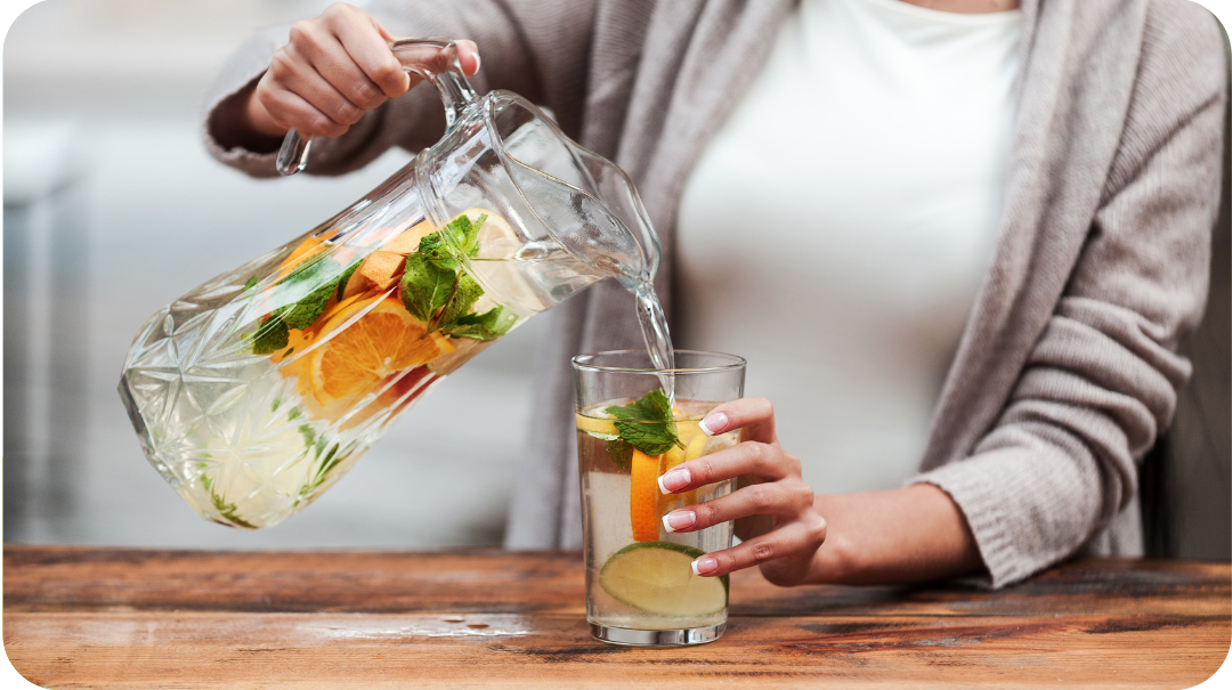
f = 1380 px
Give me the longest visible dimension of the lime slice at (663, 581). Give it in cm. Just the number. -> 5.9
Could you tell me how far apart the mint sprig at (450, 285) and the lime slice at (663, 581) really are in cm? Just the number. -> 17.0
would the glass pitcher be more than 17 centimeters across -> no
What size is the glass pitcher along its longest edge in cm? Just the number. -> 25.2
Before I do anything, I need to know how wide the drinking glass is. Give it in cm. Just the number. -> 6.9
what is distance of the mint sprig at (450, 285) to the camera
Give it in cm. Just the number. -> 63.0
How long is the drinking glass in reality in cm? Just the number. -> 13.7
